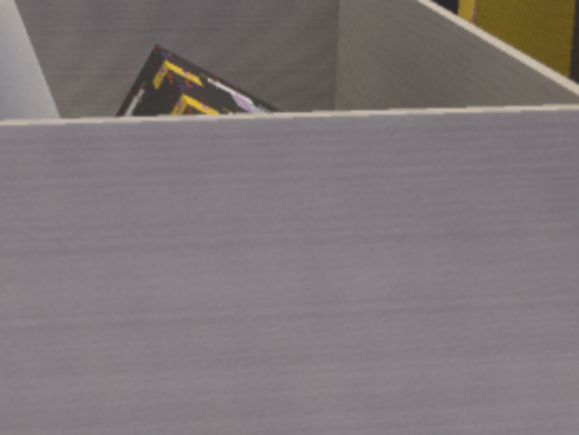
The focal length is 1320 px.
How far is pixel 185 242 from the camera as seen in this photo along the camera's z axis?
0.359 metres

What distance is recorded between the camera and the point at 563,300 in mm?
389

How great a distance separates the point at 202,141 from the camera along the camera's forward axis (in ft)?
1.150

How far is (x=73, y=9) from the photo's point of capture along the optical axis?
2.048 feet

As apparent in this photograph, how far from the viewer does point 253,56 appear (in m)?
0.651

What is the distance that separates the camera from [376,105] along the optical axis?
594 millimetres

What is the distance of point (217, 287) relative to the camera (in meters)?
0.365

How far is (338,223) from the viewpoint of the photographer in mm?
366

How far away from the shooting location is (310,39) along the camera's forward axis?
0.654m
